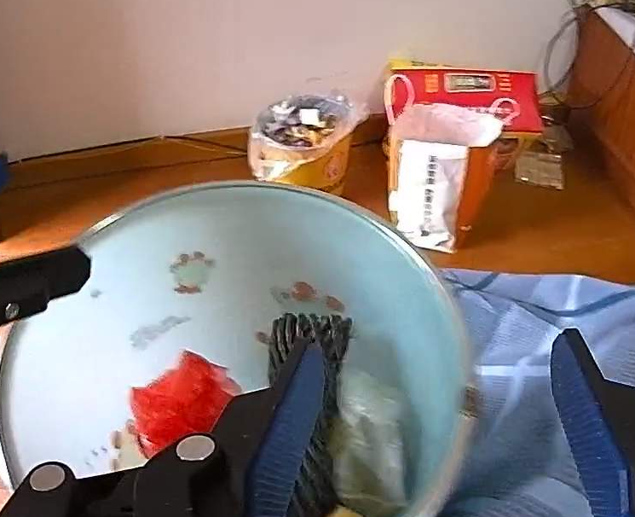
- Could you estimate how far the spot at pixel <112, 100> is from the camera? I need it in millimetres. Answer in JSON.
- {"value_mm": 1244}
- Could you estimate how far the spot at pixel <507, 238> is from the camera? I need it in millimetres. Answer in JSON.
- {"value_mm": 1098}
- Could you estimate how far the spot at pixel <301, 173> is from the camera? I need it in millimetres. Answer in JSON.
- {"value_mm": 1100}
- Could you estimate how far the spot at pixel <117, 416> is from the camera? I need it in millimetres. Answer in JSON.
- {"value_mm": 317}
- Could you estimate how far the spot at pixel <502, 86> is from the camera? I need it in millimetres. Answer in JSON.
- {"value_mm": 1086}
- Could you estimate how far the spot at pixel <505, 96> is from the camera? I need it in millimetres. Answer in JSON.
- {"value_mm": 1062}
